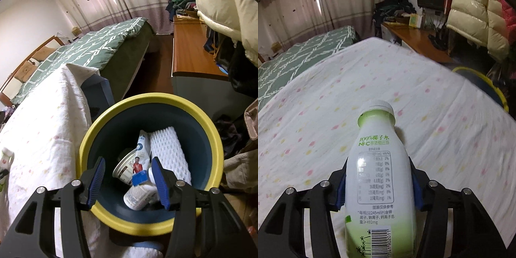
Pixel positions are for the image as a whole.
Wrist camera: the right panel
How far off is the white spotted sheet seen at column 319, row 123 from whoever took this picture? 16.7 centimeters
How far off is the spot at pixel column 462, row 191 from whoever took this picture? 6.4 centimeters
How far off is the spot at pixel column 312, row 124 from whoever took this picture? 16.5 centimeters
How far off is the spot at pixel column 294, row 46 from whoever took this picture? 120.8 centimeters
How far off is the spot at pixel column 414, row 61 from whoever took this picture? 25.1 centimeters
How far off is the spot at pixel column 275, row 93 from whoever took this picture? 55.3 centimeters
